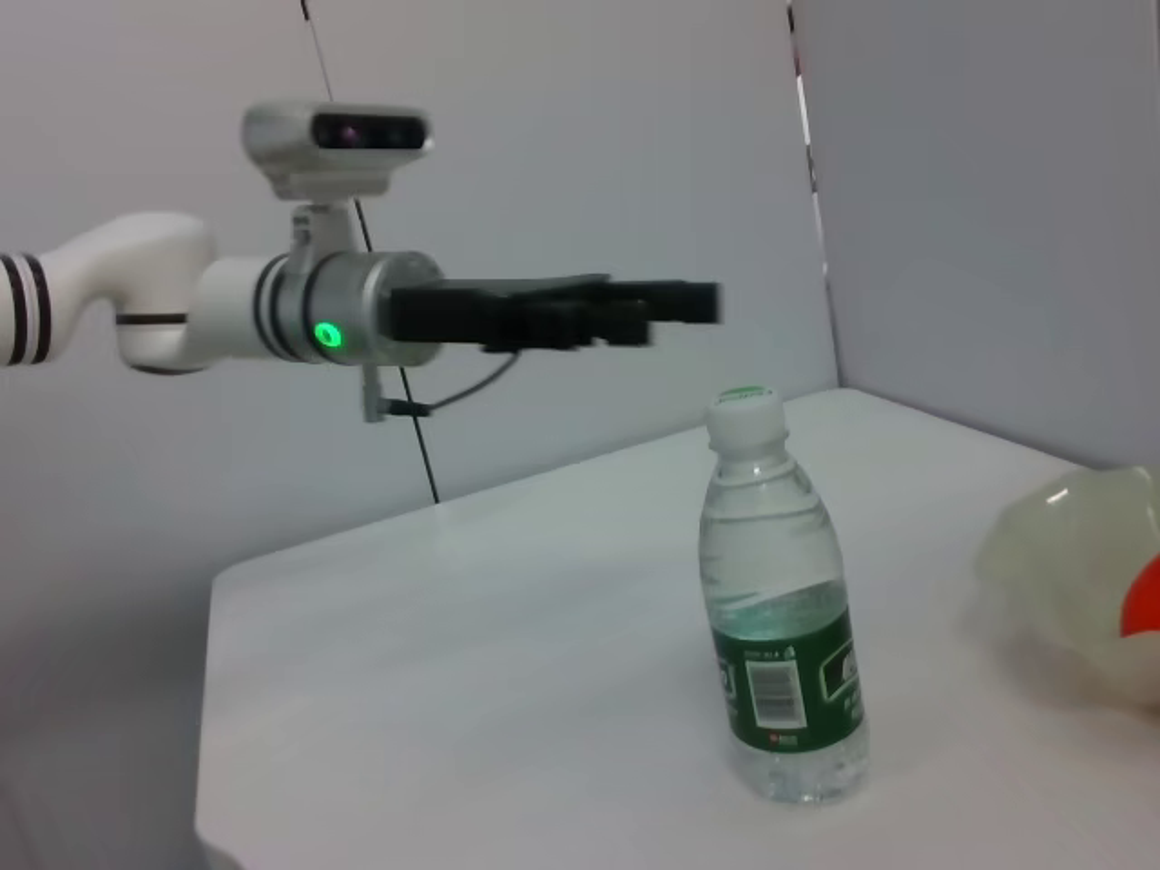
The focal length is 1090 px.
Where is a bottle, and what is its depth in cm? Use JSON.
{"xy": [785, 626], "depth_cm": 44.3}
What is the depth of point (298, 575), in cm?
86.1
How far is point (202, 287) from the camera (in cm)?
57.3
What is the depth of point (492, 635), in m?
0.691
